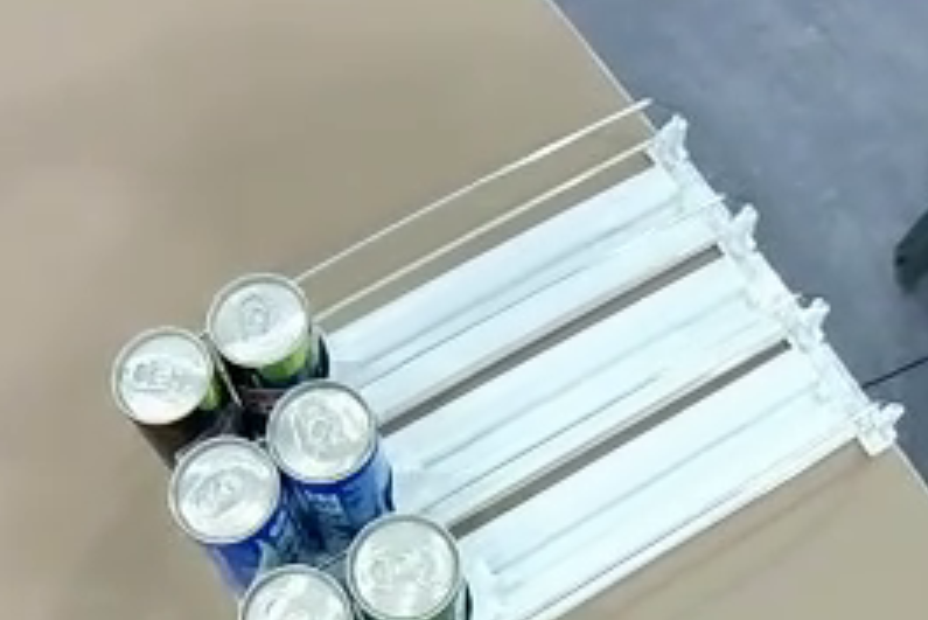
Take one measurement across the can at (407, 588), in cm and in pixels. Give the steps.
Actual size ~ 5.3 cm
Edge pixels: (348, 588), (467, 588)
Size in pixels = 467 - 348 = 119 px
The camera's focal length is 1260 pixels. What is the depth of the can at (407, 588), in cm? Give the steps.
Distance = focal length * actual size / size in pixels = 1260 * 5.3 / 119 = 56.1 cm
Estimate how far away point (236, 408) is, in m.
0.652
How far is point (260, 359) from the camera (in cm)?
60.6
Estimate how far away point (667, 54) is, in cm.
190.8
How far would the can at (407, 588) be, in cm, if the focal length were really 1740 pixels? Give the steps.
Distance = focal length * actual size / size in pixels = 1740 * 5.3 / 119 = 77.5 cm
